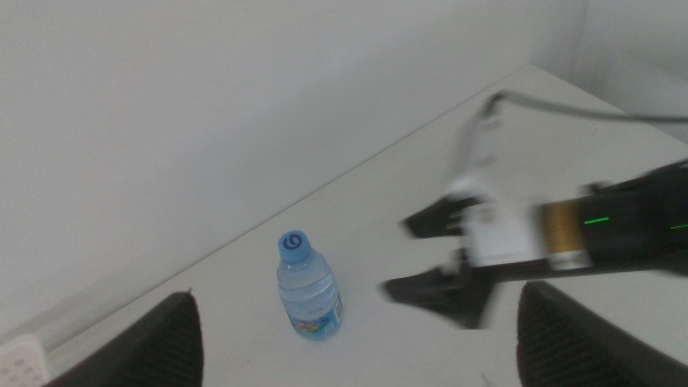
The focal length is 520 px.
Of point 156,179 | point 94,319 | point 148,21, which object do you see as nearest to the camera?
point 148,21

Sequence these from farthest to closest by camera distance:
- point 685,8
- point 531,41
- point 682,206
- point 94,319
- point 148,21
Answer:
point 531,41, point 685,8, point 94,319, point 148,21, point 682,206

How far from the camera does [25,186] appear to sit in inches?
20.85

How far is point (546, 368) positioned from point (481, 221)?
26.7 centimetres

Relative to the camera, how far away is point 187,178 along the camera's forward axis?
64.4cm

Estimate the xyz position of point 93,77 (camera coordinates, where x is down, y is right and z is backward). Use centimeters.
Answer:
(-11.2, -24.2, -50.5)

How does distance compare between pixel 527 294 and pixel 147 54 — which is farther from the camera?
pixel 147 54

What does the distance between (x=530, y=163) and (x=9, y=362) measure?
0.687 metres

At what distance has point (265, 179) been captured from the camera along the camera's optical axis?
726 mm

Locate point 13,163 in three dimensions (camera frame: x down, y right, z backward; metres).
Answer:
(-0.029, -0.322, -0.509)

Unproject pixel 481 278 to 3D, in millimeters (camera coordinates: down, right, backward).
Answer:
(62, 101, -382)

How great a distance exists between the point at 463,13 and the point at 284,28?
0.301 metres

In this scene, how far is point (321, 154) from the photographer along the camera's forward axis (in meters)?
0.762

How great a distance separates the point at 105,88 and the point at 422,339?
1.449 ft

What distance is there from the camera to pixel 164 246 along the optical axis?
2.248ft

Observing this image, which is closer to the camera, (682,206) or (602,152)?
(682,206)

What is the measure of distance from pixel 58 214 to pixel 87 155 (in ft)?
0.256

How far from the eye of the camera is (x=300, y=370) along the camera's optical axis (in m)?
0.610

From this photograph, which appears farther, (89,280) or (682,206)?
(89,280)

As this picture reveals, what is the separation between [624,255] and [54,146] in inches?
20.14

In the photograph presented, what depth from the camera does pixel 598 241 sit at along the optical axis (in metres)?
0.338

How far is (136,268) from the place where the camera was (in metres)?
0.678

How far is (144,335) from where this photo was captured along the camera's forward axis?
0.309ft
